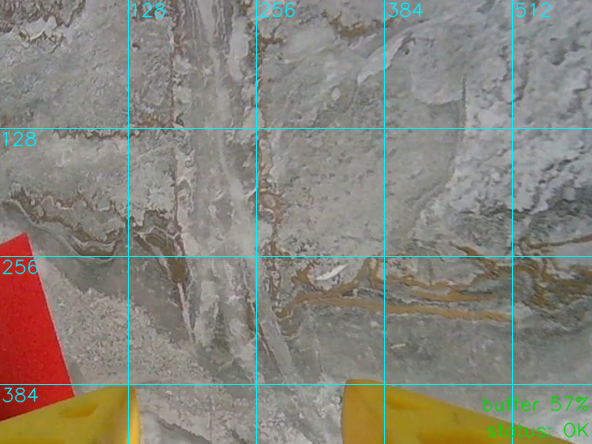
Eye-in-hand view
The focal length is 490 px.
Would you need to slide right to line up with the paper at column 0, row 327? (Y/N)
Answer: N.
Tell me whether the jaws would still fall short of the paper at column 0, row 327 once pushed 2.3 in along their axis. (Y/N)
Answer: Y.
